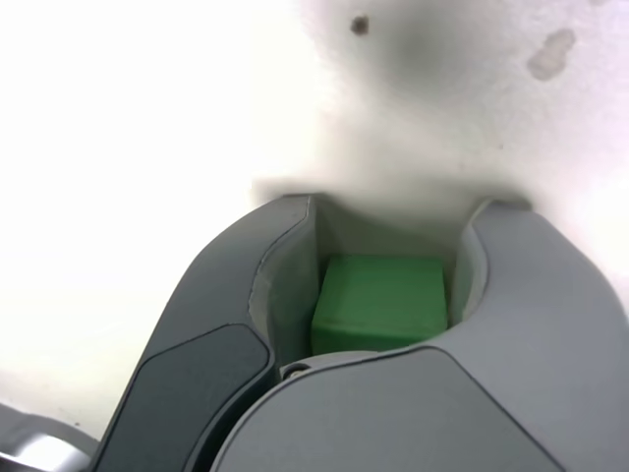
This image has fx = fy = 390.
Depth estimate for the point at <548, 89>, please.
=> The picture puts the point at <548, 89> at a depth of 0.101 m.
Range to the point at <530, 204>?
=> The camera is separated from the point at <530, 204> by 0.119 m.
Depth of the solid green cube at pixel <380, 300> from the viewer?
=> The estimated depth of the solid green cube at pixel <380, 300> from the camera is 0.120 m.
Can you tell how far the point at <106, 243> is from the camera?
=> The camera sees the point at <106, 243> at a depth of 0.170 m.
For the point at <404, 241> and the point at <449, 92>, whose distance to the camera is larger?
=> Given the point at <404, 241> and the point at <449, 92>, the farther one from the lens is the point at <404, 241>.
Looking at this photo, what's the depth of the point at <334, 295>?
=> The distance from the camera to the point at <334, 295> is 0.123 m.
